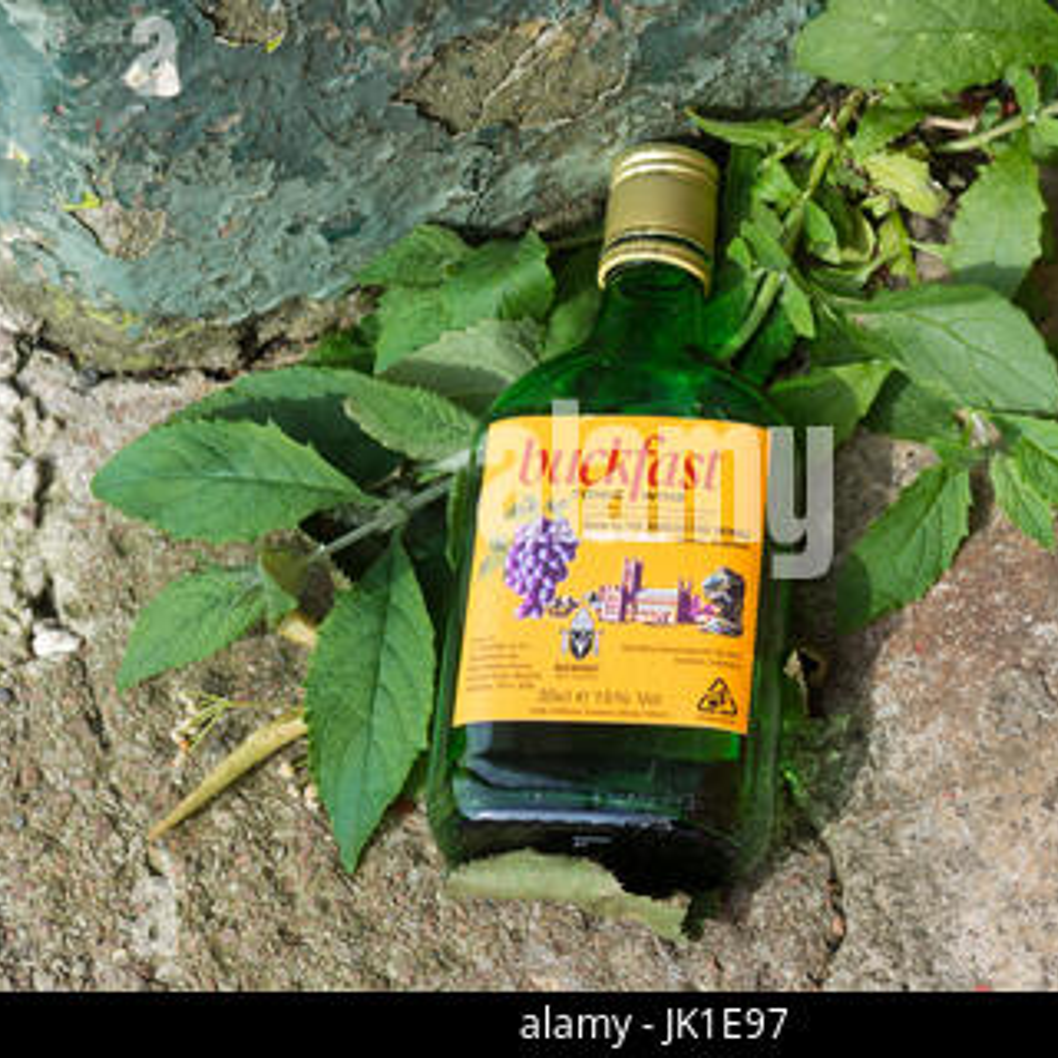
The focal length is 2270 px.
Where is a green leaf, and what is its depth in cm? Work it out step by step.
Location: (368, 699)
Edge pixels: (345, 867), (395, 537)
Size in pixels = sqrt((395 - 345)**2 + (867 - 537)**2) = 334 px
True size ~ 9.1 cm
Depth = focal length * true size / size in pixels = 2270 * 9.1 / 334 = 61.8 cm
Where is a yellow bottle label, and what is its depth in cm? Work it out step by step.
Location: (616, 573)
Edge pixels: (537, 719), (695, 421)
Size in pixels = sqrt((695 - 537)**2 + (719 - 421)**2) = 337 px
True size ~ 8.8 cm
Depth = focal length * true size / size in pixels = 2270 * 8.8 / 337 = 59.3 cm
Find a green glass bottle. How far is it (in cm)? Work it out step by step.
Location: (619, 583)
Edge pixels: (600, 861), (659, 147)
Size in pixels = sqrt((659 - 600)**2 + (861 - 147)**2) = 716 px
True size ~ 18.8 cm
Depth = focal length * true size / size in pixels = 2270 * 18.8 / 716 = 59.6 cm
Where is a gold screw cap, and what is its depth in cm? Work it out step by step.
Location: (662, 209)
Edge pixels: (649, 259), (676, 143)
Size in pixels = sqrt((676 - 649)**2 + (259 - 143)**2) = 119 px
True size ~ 3.2 cm
Depth = focal length * true size / size in pixels = 2270 * 3.2 / 119 = 61.0 cm
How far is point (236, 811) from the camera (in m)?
0.64
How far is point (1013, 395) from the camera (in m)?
0.61
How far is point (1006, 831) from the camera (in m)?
0.61
